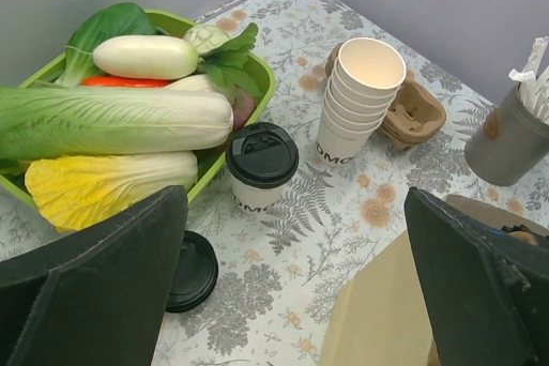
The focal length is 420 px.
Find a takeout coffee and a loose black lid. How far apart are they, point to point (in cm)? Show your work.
Takeout coffee: at (262, 166), depth ≈ 49.8 cm
Loose black lid: at (192, 270), depth ≈ 49.9 cm
Offset in the image plane ≈ 15.0 cm
Depth offset = 49.9 - 49.8 = 0.1 cm
Distance = √(offset in the image plane² + depth offset²) = √(15.0² + 0.1²) = 15.0 cm
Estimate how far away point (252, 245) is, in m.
0.56
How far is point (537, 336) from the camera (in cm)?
6.8
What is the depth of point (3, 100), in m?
0.44
